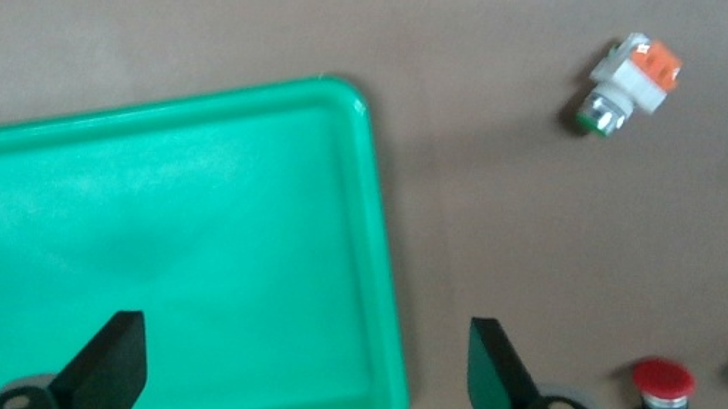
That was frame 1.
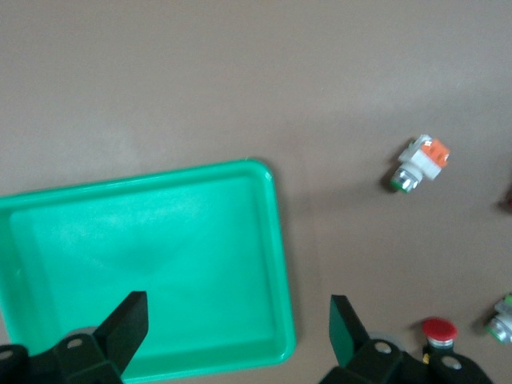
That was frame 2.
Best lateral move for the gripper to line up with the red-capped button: right.
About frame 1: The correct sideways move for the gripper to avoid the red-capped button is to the left.
